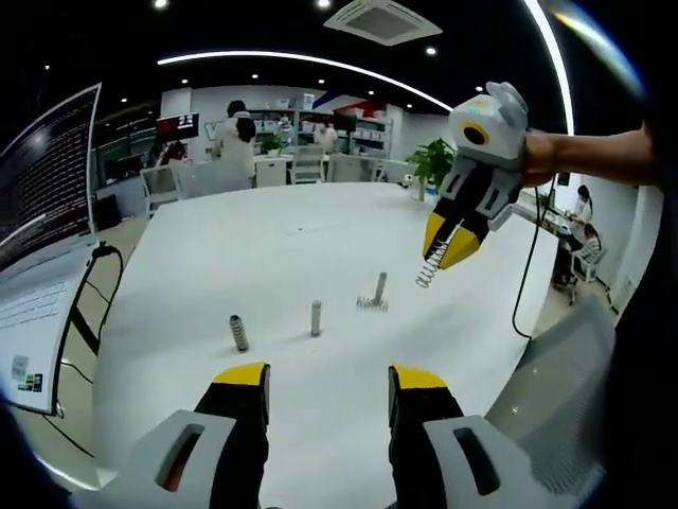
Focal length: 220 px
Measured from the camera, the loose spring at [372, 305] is 14.3 inches away.
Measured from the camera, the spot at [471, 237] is 7.1 inches away.
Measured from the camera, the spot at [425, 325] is 12.9 inches away.
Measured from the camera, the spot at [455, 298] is 15.5 inches away.
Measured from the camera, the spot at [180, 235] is 21.4 inches away.
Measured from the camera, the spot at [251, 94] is 166.3 inches away.
